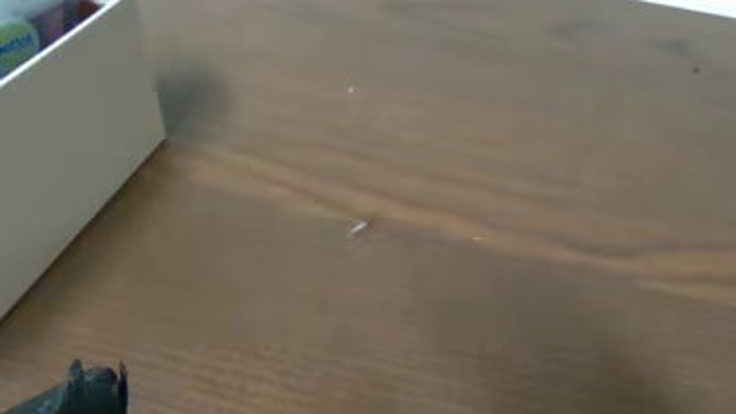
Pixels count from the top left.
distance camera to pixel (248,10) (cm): 49.1
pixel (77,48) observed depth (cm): 28.0
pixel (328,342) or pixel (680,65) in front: pixel (328,342)
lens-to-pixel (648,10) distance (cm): 52.4
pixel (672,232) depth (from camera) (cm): 32.6
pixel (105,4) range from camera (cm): 32.3
